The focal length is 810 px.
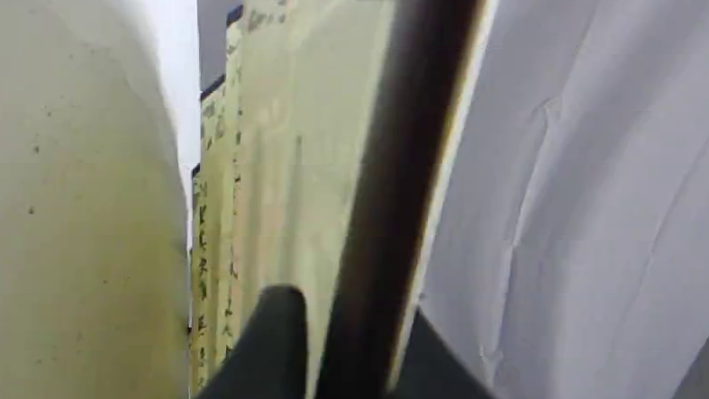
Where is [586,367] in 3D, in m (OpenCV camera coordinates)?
(0.473, 0.342, 1.712)

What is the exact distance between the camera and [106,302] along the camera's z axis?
0.829 feet

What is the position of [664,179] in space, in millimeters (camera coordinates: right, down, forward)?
(533, -36, 1432)

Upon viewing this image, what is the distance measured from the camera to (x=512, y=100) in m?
1.354

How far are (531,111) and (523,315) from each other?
1.480 feet

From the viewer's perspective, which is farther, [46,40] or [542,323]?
[542,323]

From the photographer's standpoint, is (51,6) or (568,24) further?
(568,24)

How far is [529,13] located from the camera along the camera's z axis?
1.273 metres

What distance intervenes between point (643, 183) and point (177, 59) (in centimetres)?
126.2

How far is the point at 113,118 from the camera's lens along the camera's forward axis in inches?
9.39

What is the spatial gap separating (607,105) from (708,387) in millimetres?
849

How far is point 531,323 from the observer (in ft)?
5.346

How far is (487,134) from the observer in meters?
1.388

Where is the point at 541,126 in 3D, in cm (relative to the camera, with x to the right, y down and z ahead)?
(31.5, -12.4, 138.1)

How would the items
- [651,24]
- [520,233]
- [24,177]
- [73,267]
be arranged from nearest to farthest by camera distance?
[24,177] < [73,267] < [651,24] < [520,233]

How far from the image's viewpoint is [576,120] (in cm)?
137.2

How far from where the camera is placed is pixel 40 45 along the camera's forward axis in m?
0.181

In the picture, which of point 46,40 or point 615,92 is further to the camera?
point 615,92

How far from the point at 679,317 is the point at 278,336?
1.684 m

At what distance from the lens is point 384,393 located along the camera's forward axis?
8.6cm

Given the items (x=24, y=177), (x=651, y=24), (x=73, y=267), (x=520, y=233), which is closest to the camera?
(x=24, y=177)

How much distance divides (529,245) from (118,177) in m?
1.331
